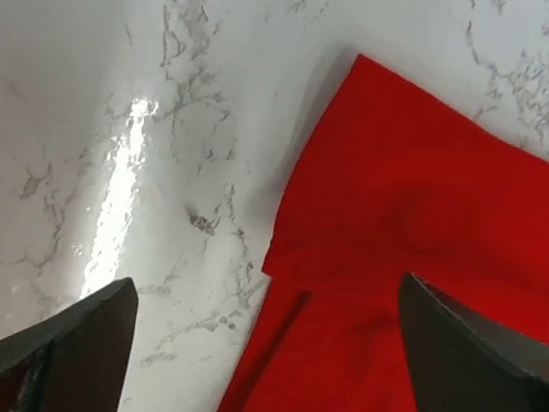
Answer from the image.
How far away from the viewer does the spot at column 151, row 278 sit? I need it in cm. About 22 centimetres.
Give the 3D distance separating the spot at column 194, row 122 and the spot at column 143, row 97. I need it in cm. About 2 centimetres.
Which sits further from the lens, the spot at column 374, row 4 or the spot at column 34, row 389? The spot at column 374, row 4.
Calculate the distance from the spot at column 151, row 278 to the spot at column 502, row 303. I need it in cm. About 16 centimetres.
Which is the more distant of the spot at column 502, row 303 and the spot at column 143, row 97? The spot at column 502, row 303.
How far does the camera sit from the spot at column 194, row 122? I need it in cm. About 21 centimetres.
